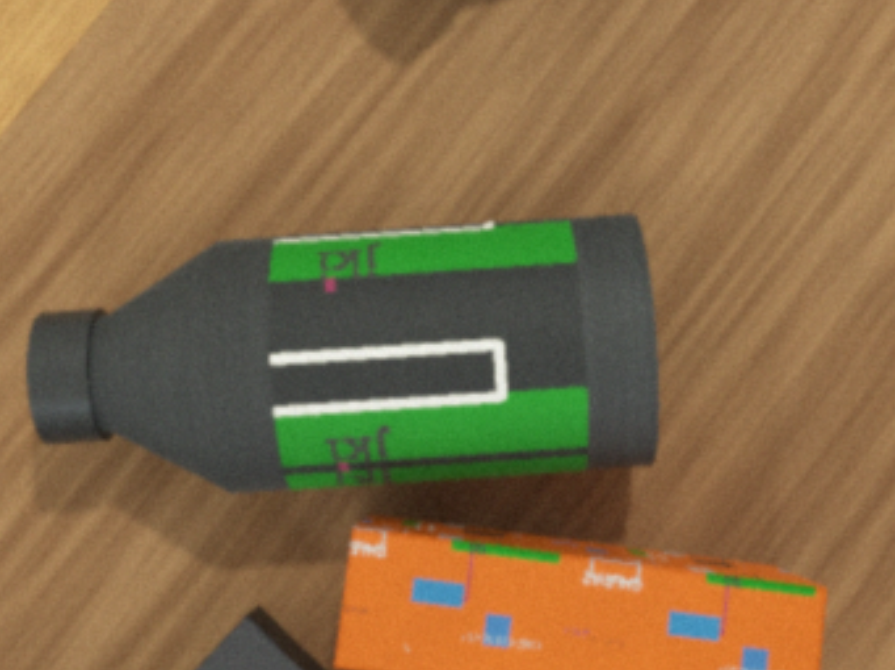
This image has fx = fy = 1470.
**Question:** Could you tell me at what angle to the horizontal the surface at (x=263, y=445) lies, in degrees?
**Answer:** 41

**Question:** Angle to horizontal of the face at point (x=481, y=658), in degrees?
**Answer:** 0

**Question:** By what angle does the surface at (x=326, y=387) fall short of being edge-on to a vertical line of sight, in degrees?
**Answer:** 75

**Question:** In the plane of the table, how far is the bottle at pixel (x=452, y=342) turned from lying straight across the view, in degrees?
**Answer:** 4

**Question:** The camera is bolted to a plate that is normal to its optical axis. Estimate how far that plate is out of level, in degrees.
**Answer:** 4

